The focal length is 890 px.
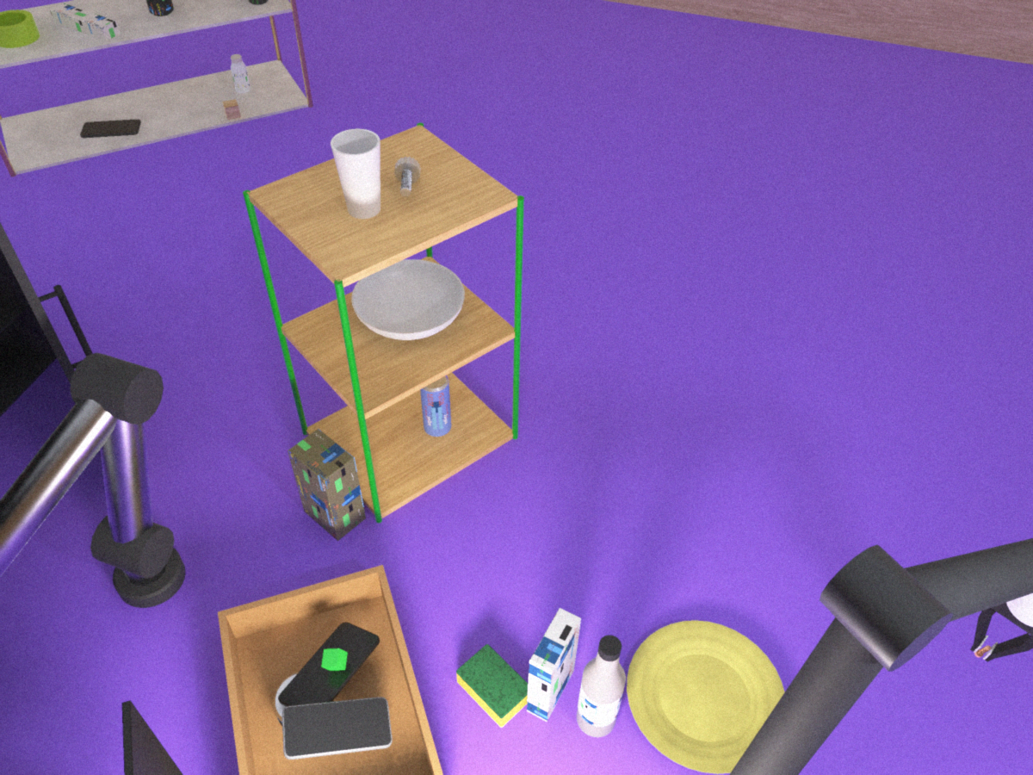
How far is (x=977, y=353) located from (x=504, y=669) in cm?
124.2

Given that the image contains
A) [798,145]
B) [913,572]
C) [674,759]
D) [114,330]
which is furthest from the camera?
[798,145]

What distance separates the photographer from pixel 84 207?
7.206 ft

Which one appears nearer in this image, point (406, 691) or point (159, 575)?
point (406, 691)

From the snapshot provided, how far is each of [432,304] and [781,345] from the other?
79.8 centimetres

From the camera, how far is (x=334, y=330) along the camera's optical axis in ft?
4.918

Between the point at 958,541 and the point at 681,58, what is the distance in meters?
1.800

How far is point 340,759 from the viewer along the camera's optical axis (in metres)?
1.286

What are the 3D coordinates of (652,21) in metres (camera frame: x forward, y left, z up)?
(2.952, -0.451, 1.220)

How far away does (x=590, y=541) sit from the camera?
1551 millimetres

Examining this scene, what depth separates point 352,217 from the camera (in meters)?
1.270

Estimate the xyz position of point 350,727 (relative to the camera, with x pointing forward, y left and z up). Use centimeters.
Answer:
(126.0, 23.5, -48.3)

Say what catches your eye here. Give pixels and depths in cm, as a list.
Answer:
- phone (336,728): 125.4 cm
- box (553,664): 121.5 cm

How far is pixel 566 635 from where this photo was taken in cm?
124.5

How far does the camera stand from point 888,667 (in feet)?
1.783

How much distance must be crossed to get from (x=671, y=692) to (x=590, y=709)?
0.170 m

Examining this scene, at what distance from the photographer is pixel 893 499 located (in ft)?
5.327
